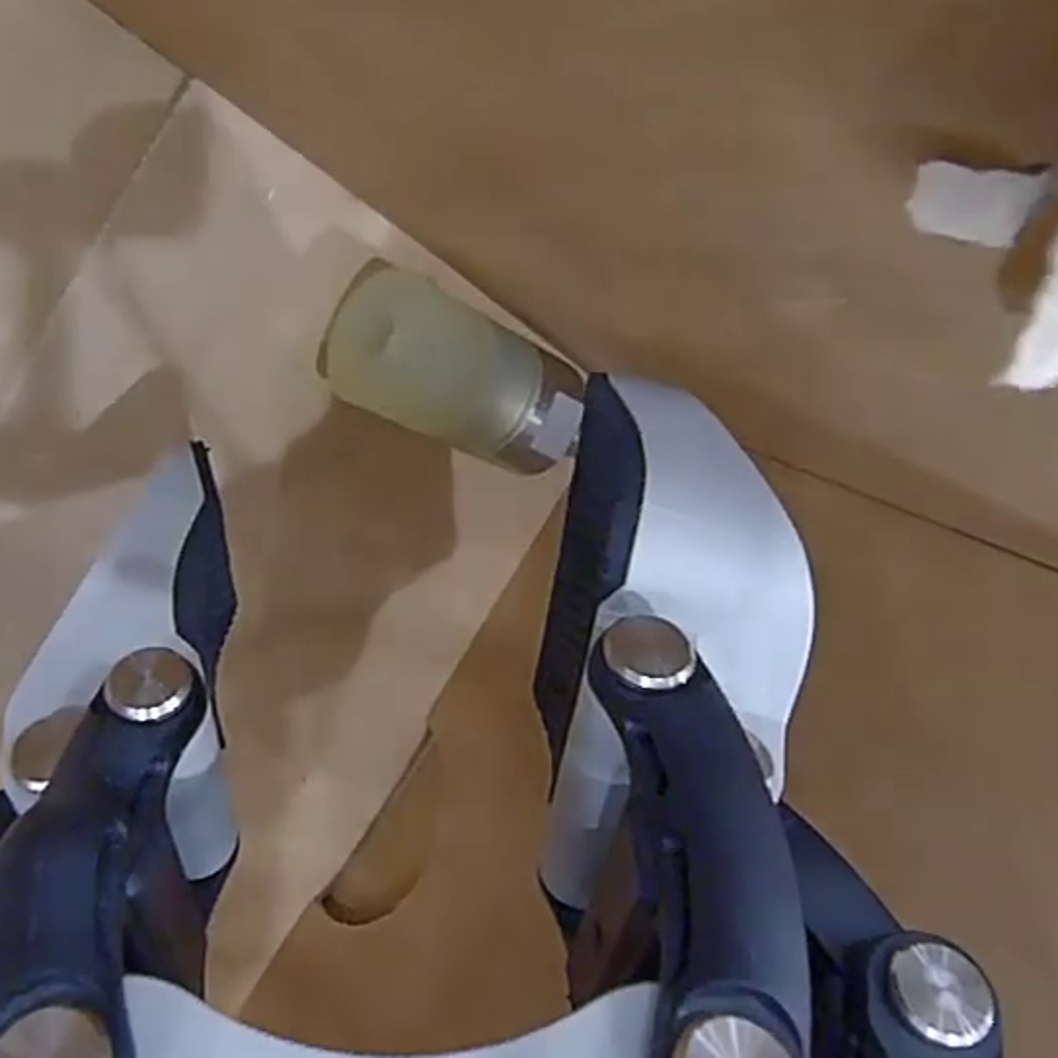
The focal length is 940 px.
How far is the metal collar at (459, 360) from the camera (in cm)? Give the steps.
Real span: about 2.4 cm
Edge pixels: (427, 437), (481, 311)
Span in the image = sqrt((481 - 427)^2 + (437 - 311)^2) = 137 px
Depth = focal length * real span / span in the image = 940 * 2.4 / 137 = 16.5 cm
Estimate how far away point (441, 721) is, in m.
0.21
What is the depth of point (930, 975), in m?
0.07
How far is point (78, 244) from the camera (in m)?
0.16
